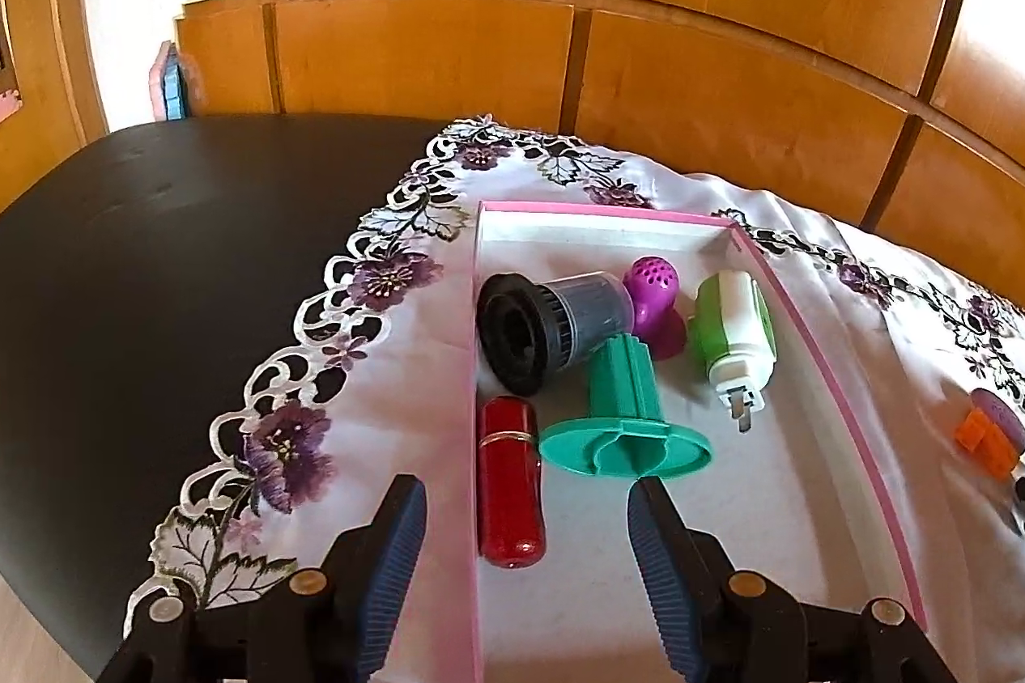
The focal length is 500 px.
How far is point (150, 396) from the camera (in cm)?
22.8
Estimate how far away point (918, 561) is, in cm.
19.4
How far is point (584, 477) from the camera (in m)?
0.218
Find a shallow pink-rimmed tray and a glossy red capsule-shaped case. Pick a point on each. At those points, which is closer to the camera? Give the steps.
Shallow pink-rimmed tray: at (785, 492), depth ~ 21.9 cm
Glossy red capsule-shaped case: at (509, 487), depth ~ 18.8 cm
Compare the depths: 18.8 < 21.9
Closer: glossy red capsule-shaped case
